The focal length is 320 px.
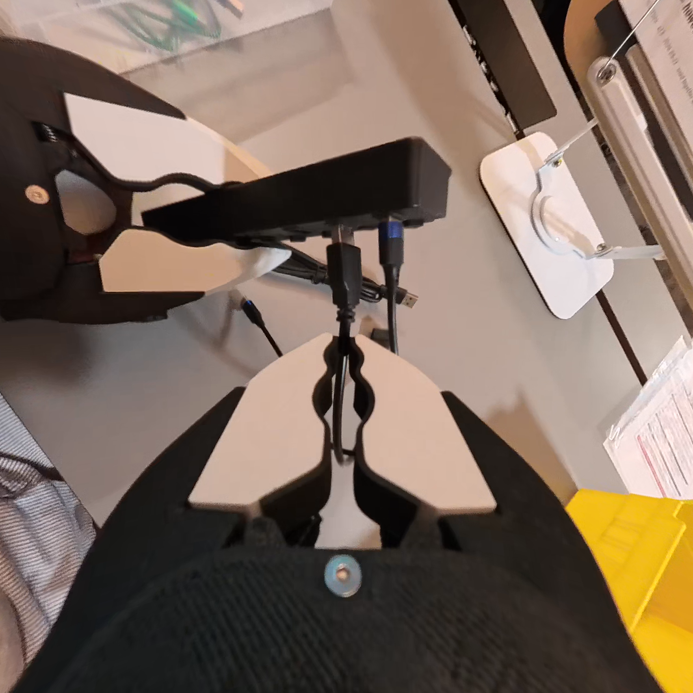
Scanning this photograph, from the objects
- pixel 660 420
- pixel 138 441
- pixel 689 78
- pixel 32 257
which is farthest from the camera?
pixel 660 420

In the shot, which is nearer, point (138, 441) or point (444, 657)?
point (444, 657)

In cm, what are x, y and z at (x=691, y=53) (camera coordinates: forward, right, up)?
(23.2, 24.5, 20.8)

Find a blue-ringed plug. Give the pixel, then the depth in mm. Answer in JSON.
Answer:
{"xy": [390, 239], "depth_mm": 121}

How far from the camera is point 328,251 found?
135mm

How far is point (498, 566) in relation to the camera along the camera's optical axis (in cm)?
5.5

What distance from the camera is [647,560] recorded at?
25.7 centimetres

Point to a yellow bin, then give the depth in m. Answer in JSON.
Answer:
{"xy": [642, 591], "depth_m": 0.240}

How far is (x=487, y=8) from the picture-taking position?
44.1cm

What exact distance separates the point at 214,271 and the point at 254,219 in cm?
3.4

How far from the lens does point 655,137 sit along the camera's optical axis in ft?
0.843

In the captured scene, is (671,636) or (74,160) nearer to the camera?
(74,160)

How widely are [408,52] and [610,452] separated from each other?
54.3cm

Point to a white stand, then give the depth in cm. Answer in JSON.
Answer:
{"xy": [548, 223], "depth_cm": 40.6}

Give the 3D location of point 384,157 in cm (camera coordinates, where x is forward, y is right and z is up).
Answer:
(10.9, 1.3, 6.4)

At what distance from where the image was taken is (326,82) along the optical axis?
1.057 feet

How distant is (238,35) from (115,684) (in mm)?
416

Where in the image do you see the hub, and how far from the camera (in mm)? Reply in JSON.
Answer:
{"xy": [314, 194], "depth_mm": 125}

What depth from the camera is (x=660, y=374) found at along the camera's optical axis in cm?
47.4

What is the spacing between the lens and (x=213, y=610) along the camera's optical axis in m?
0.045

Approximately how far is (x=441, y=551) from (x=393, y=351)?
0.388 ft

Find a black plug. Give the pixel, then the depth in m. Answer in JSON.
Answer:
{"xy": [344, 272], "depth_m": 0.133}
